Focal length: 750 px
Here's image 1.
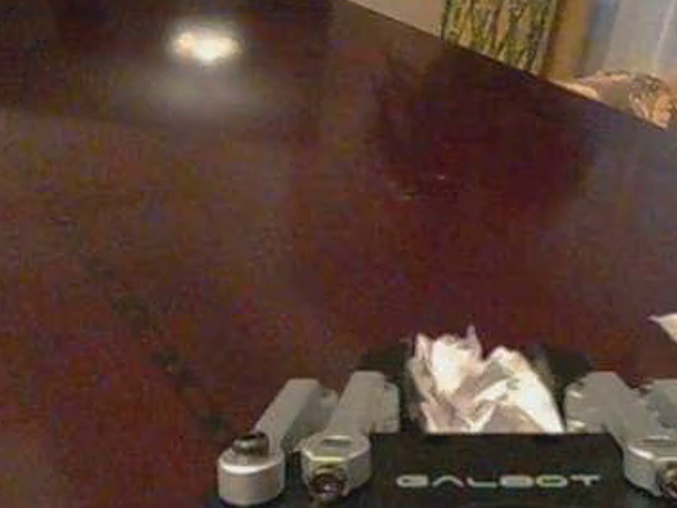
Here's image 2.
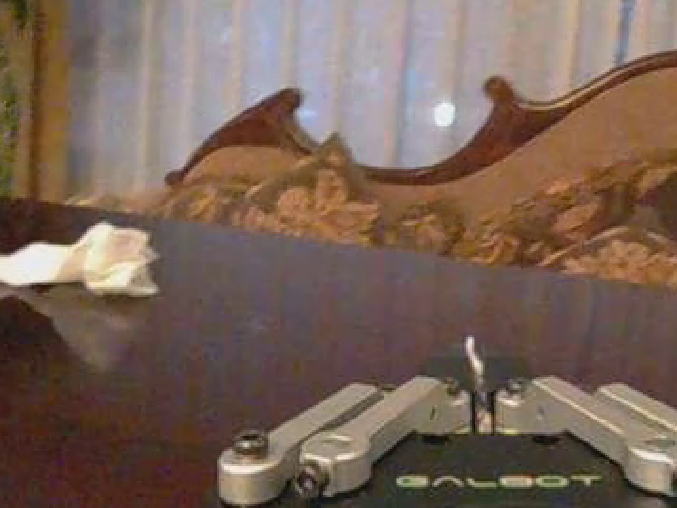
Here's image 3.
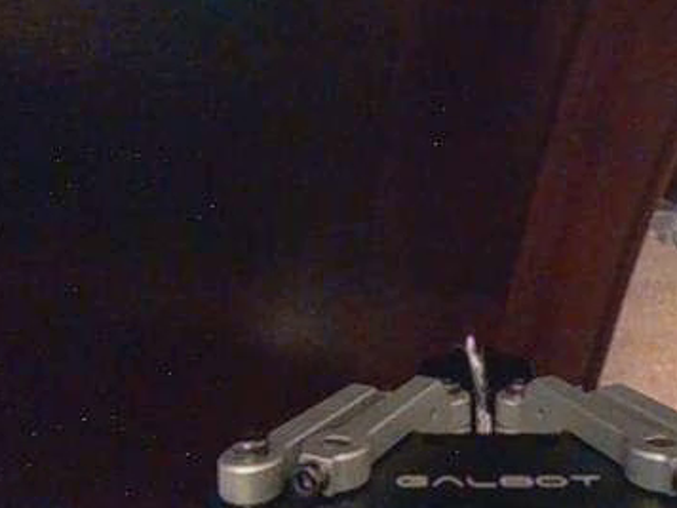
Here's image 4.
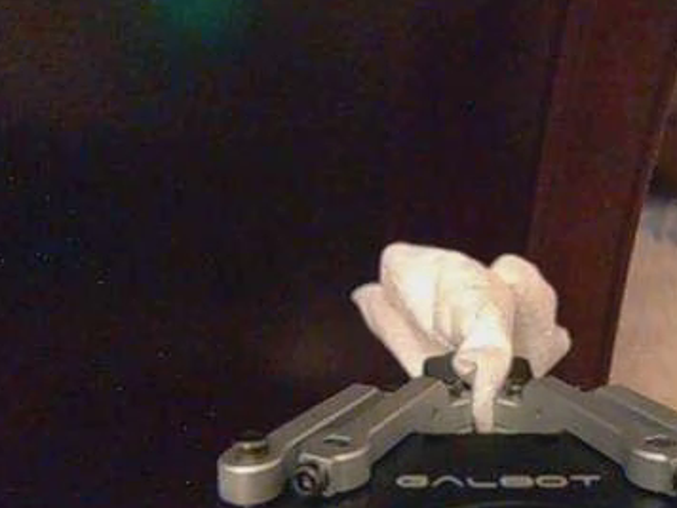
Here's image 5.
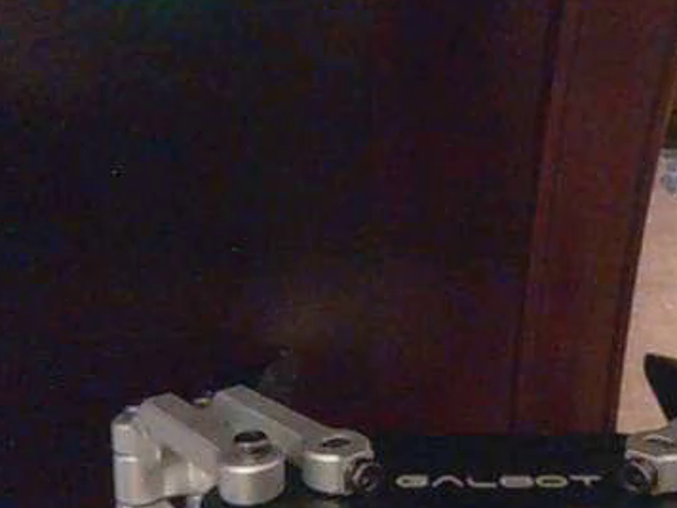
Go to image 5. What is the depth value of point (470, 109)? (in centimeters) Estimated at 37.9 centimeters.
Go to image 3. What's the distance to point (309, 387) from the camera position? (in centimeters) 47.6 centimeters, roughly.
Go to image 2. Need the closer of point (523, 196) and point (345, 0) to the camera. Point (523, 196), it seems.
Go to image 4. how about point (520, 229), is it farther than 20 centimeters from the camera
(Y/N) Y.
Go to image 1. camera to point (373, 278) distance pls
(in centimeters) 27.4 centimeters, roughly.
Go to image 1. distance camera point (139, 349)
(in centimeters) Close to 22.9 centimeters.
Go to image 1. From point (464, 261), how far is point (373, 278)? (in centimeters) 4.1 centimeters
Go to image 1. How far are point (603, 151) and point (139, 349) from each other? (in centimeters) My estimate is 30.8 centimeters.
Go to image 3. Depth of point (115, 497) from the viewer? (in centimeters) Estimated at 54.5 centimeters.
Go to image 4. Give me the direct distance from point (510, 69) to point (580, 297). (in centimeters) Estimated: 16.7 centimeters.
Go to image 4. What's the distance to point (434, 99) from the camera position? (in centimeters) About 39.9 centimeters.
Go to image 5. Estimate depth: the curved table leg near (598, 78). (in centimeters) Roughly 37.2 centimeters.
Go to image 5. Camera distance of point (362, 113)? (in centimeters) Around 37.5 centimeters.
